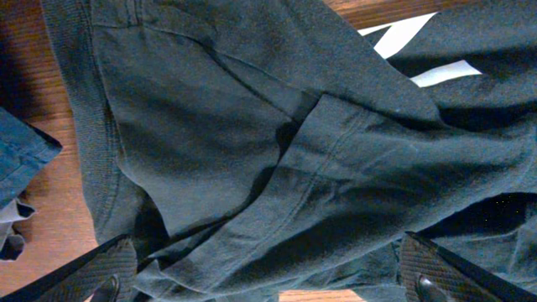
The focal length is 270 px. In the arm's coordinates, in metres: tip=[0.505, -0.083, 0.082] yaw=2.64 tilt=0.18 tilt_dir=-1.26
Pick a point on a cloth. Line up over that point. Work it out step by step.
Cloth: at (273, 153)
Going straight down, the gripper lands at: (279, 187)
Offset right in the image ≈ -0.005 m
Offset up in the image ≈ 0.015 m
Image right, in the arm's axes = (cos(yaw), sin(yaw)) = (cos(2.64), sin(2.64)) = (-0.877, 0.481)
Image up, in the arm's axes = (-sin(yaw), cos(yaw)) = (-0.481, -0.877)
Move = offset right × image right + offset up × image up = -0.005 × (-0.877, 0.481) + 0.015 × (-0.481, -0.877) = (-0.003, -0.016) m
Goal = tip + move = (0.505, -0.083) + (-0.003, -0.016) = (0.502, -0.099) m
Length of the move = √((-0.003)² + (-0.016)²) = 0.016 m
Already lined up (within 0.02 m)? 0.016 < 0.02, so yes
